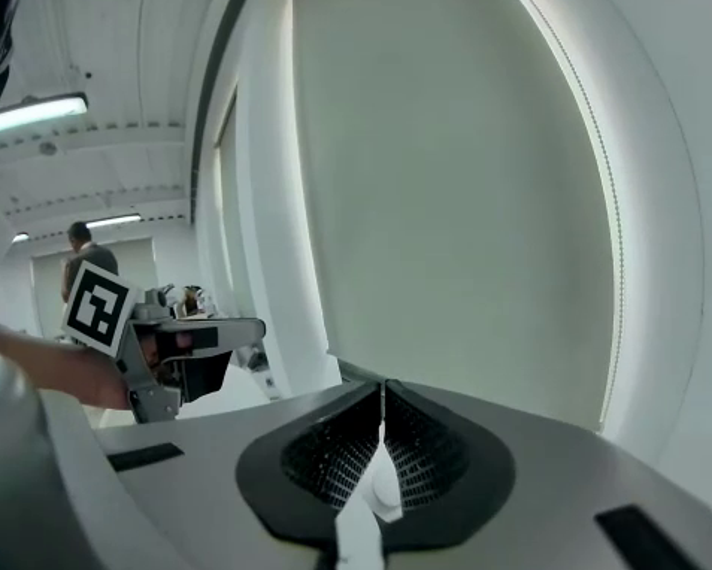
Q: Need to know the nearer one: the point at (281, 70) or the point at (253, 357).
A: point at (281, 70)
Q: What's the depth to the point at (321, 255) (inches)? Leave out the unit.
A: 27.9
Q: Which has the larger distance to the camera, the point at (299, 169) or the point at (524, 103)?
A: point at (299, 169)
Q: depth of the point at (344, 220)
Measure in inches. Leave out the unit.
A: 22.9
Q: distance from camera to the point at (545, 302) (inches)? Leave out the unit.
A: 10.3
